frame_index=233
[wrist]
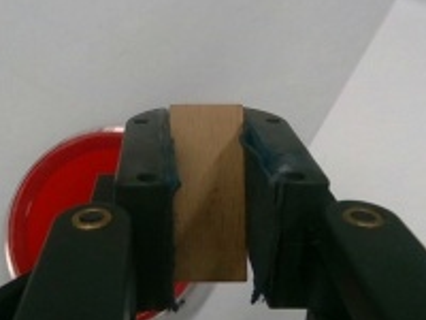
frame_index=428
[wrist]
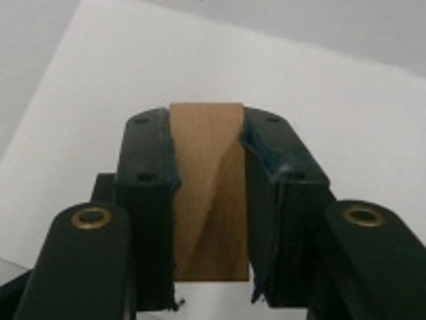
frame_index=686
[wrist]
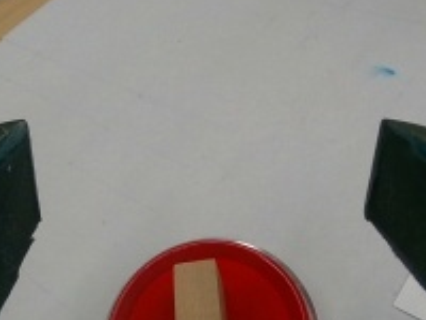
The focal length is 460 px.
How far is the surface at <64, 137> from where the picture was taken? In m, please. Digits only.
0.265
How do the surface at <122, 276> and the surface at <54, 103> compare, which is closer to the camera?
surface at <122, 276>
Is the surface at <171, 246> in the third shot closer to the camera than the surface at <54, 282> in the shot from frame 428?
No.
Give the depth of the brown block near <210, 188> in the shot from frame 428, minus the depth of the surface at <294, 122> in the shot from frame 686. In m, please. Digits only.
-0.143
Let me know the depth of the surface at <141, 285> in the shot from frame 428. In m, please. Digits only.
0.084
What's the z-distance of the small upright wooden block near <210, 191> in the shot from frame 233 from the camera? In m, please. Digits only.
0.101
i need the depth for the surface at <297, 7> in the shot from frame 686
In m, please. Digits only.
0.307
